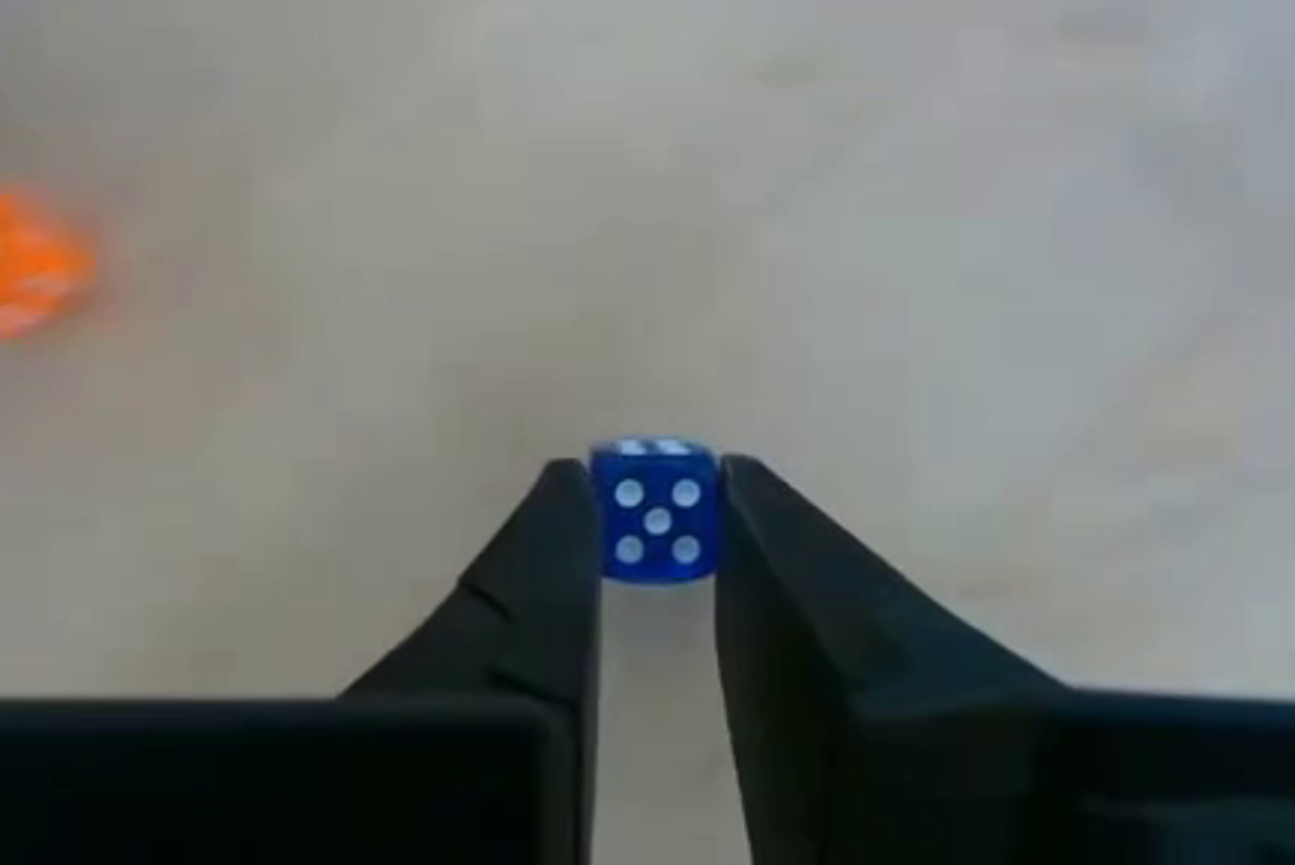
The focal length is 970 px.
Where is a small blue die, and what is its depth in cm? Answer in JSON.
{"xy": [656, 474], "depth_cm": 10.8}
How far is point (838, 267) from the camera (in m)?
0.13
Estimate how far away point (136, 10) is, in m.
0.13
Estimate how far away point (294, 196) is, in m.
0.13
